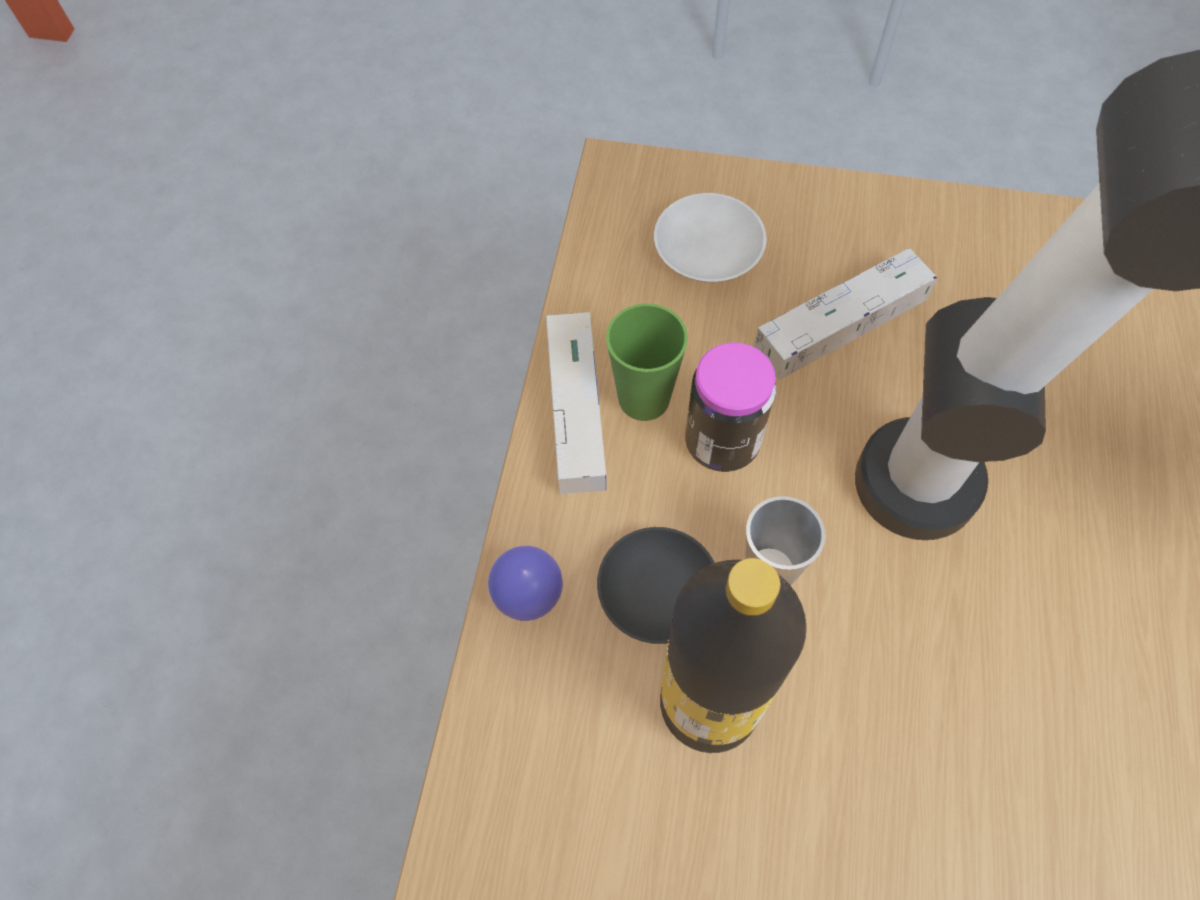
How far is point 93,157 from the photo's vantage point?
2238 mm

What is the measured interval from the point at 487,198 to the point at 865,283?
133.5 centimetres

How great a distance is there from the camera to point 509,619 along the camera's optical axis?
88.3 cm

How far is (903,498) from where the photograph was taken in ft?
2.927

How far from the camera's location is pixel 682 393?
988 mm

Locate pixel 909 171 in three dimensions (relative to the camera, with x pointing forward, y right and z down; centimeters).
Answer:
(217.5, 69.6, -62.6)

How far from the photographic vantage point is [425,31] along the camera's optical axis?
2.411 meters

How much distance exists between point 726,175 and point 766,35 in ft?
4.820

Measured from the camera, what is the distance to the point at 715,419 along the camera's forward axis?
33.70 inches

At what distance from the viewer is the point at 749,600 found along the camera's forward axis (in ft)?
1.850

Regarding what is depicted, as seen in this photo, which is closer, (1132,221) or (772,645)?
(1132,221)

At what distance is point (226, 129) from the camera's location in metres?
2.271

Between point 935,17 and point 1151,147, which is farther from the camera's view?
point 935,17

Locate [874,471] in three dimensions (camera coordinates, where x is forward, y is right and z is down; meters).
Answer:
(0.905, 0.257, 0.020)

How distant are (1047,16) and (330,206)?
180.6 centimetres

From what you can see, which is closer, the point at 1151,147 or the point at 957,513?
the point at 1151,147

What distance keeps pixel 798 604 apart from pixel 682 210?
1.881 ft
